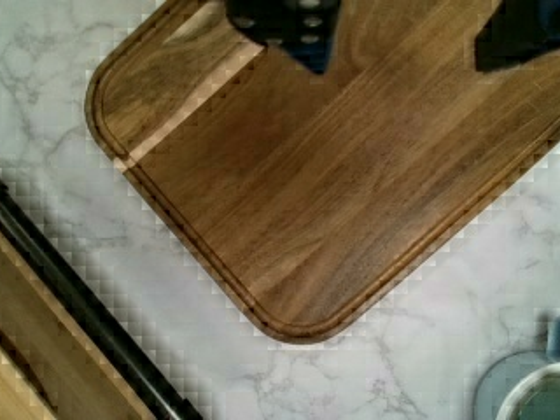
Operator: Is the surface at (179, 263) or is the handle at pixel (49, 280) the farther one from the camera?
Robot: The surface at (179, 263) is further away.
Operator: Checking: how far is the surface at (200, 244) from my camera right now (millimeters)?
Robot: About 457 mm from the camera.
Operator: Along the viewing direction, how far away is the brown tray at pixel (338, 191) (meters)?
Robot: Around 0.447 m.
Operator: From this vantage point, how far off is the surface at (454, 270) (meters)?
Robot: It's about 0.448 m away.
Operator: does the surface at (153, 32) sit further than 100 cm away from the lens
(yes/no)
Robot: No.
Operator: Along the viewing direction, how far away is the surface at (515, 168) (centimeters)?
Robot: 43.4 cm, roughly.
